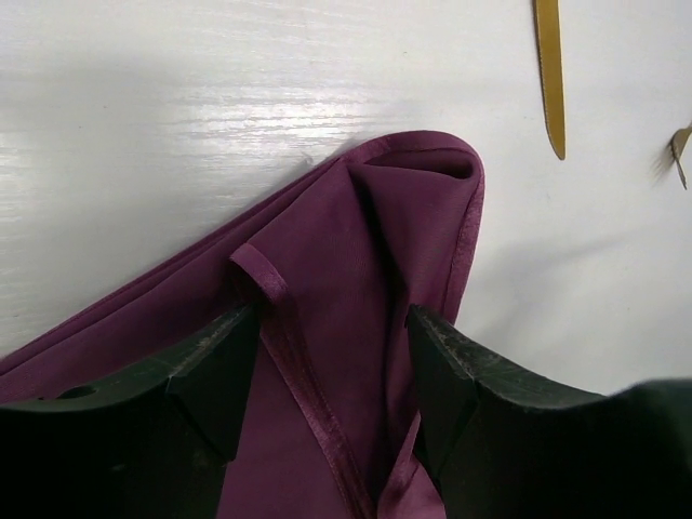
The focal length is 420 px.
1. Depth of point column 170, row 56 from the viewer? I need it in inches. Number only.
5.6
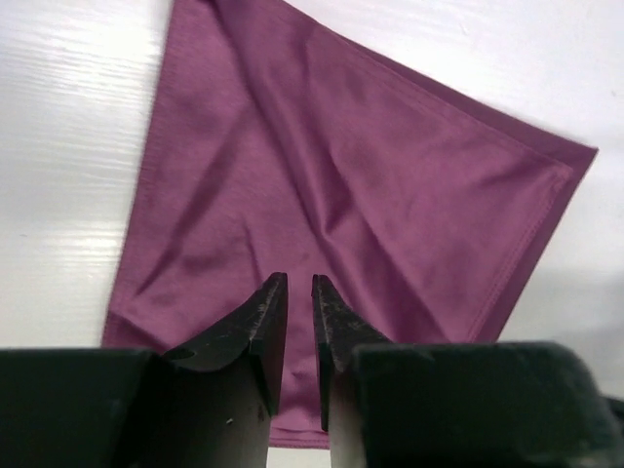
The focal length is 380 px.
2. Depth of point column 49, row 286 from the viewer? I need it in inches. Number only.
7.8
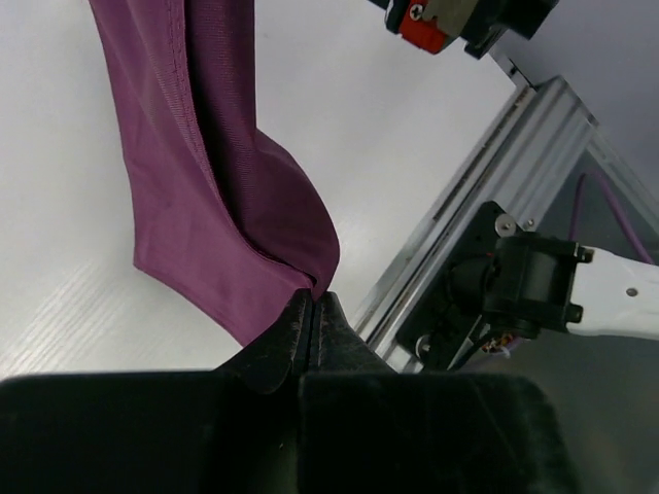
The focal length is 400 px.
3. Depth of point column 148, row 213 from the viewer? I need it in inches. Number only.
13.0
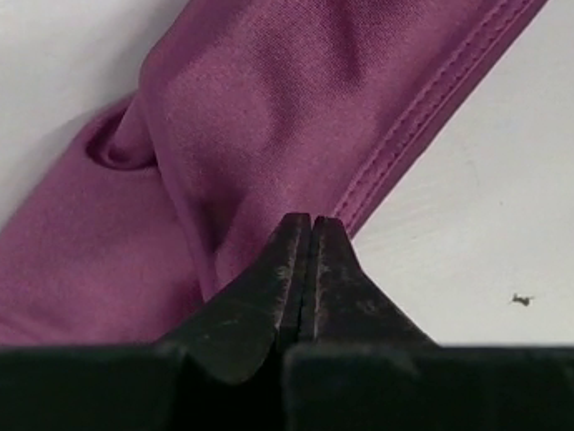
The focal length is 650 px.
4. Depth of point column 466, row 165 from the viewer? I need it in inches. Number only.
8.9
